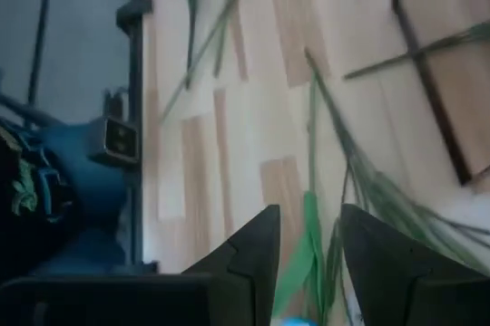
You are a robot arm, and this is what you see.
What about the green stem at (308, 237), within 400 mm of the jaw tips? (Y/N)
Y
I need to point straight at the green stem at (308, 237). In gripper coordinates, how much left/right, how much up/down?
right 12 mm and down 97 mm
